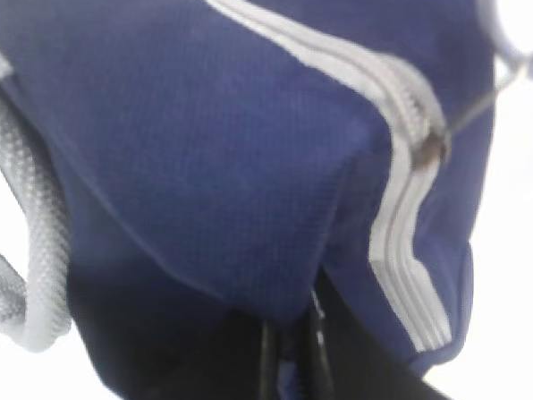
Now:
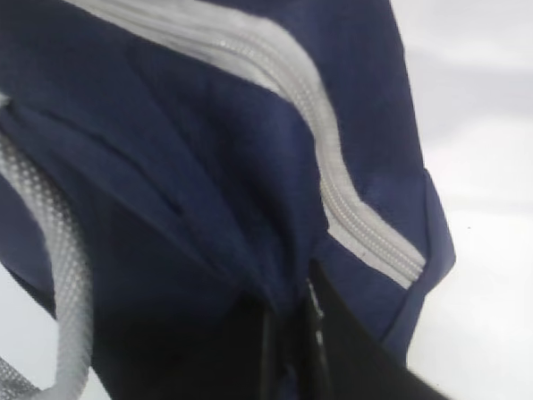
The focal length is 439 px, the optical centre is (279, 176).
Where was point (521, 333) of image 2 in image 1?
out of view
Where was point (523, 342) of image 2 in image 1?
out of view
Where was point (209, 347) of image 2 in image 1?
on the gripper
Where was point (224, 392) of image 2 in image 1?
on the gripper
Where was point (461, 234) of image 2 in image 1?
out of view
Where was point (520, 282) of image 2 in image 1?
out of view
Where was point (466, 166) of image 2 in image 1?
out of view
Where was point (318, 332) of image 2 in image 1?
on the gripper
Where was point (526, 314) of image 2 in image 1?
out of view
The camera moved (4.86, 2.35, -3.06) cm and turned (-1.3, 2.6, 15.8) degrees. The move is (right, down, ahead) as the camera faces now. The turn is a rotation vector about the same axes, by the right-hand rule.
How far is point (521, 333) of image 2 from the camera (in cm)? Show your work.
Match in image 1: out of view, so can't triangulate
Depth ≈ 26.4 cm
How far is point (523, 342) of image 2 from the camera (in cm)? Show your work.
Match in image 1: out of view, so can't triangulate
Depth ≈ 26.1 cm
